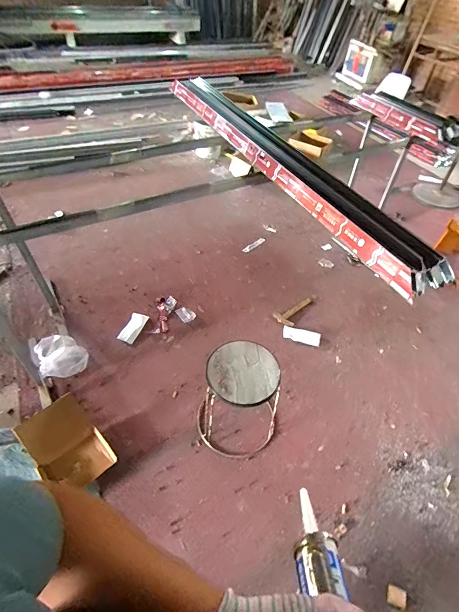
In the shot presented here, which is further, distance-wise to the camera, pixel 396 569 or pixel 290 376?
pixel 290 376

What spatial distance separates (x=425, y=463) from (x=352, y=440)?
345 millimetres

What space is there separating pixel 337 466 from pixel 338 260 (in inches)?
61.31

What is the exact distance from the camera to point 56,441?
172.2cm

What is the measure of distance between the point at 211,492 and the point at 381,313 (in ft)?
5.138

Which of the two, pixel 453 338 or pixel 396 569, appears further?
pixel 453 338

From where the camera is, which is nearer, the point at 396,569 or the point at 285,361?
the point at 396,569

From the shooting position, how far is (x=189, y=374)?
187.1 cm

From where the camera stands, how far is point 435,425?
1760 mm

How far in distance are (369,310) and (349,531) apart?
4.421ft

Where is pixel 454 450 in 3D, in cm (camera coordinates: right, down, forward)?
(110.0, 70.9, 168.4)

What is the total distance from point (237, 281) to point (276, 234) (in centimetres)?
73.1

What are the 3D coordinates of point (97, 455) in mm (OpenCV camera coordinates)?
(-593, 673, 1550)

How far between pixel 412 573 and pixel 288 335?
1.196m

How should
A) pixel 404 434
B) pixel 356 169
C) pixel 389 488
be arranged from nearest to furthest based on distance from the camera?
pixel 389 488 → pixel 404 434 → pixel 356 169

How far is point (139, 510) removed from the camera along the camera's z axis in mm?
1416

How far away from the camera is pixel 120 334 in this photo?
1994 mm

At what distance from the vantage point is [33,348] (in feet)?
5.838

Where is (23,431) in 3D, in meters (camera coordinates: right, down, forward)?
(-0.999, 0.607, 1.665)

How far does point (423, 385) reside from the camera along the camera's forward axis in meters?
1.895

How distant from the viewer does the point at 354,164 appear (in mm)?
2603

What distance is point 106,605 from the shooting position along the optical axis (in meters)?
0.333

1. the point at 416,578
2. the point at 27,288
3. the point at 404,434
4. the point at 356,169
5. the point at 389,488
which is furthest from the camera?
the point at 356,169
